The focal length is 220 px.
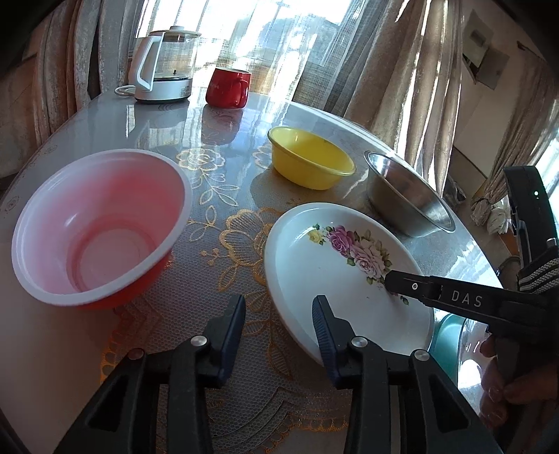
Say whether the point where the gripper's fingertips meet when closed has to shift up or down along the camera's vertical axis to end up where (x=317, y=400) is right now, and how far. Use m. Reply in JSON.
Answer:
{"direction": "down", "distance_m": 0.060}

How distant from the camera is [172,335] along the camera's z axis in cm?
10.4

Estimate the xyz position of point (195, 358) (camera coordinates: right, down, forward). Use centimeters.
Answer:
(-2.9, 4.1, 6.5)

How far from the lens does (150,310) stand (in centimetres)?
10.8

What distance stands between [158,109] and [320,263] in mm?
397

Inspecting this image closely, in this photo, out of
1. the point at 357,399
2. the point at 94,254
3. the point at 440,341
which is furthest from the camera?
the point at 440,341

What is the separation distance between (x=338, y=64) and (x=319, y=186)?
3.198 ft

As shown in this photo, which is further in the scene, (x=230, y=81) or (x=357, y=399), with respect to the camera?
(x=230, y=81)

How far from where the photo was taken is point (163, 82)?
0.284 meters

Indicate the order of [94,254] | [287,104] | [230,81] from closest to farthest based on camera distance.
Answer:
1. [94,254]
2. [230,81]
3. [287,104]

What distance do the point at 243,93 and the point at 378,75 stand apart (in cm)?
79.5

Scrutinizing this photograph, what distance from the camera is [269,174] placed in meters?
0.243

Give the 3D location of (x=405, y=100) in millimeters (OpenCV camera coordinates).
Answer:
(583, -655, 685)

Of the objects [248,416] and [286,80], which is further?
[286,80]

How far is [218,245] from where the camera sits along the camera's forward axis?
0.513 feet

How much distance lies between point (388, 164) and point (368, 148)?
0.274 m

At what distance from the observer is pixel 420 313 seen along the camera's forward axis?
0.494 ft

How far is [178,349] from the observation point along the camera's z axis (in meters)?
0.068

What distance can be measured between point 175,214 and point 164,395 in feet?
0.322

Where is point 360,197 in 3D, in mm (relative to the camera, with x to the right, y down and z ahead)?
(118, -66, 284)

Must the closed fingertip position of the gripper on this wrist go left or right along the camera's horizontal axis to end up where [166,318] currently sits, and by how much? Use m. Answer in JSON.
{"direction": "left", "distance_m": 0.065}

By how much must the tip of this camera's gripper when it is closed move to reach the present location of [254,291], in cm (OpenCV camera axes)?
(-1.5, -0.3, 1.1)

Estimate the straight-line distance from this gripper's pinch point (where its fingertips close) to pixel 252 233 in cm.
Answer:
6.5

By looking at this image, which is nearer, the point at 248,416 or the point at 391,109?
the point at 248,416

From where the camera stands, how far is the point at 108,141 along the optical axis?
7.83 inches

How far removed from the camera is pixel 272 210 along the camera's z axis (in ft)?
0.661

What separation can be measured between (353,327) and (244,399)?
9.1 centimetres
